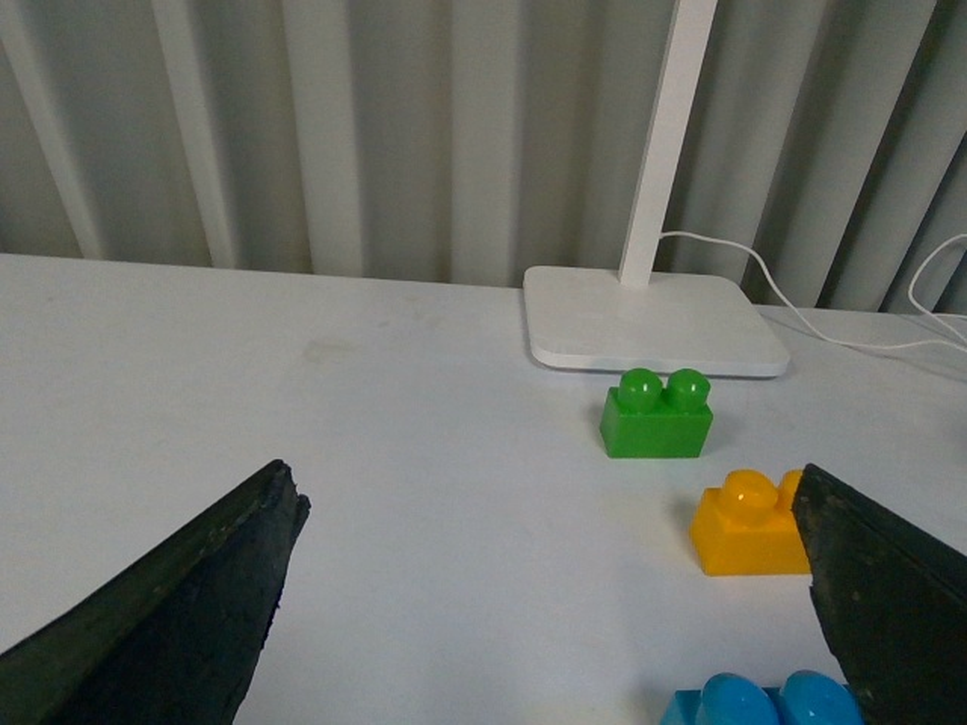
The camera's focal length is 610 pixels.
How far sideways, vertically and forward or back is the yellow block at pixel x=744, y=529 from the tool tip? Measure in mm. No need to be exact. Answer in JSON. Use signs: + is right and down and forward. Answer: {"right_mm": 125, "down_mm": 158, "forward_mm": 148}
